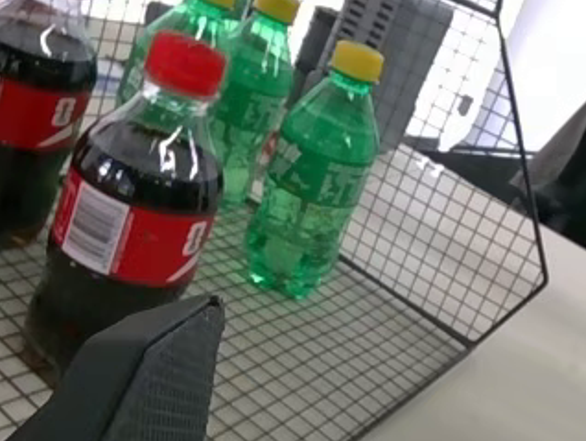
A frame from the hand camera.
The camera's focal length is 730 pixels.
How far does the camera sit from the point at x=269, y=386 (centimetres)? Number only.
37.1

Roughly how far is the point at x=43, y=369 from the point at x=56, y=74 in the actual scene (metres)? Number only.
0.132

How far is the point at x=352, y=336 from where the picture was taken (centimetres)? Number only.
44.6

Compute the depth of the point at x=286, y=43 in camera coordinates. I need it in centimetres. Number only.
49.5

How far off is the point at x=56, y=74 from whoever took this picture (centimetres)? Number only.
34.2

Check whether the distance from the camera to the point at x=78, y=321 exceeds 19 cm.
yes

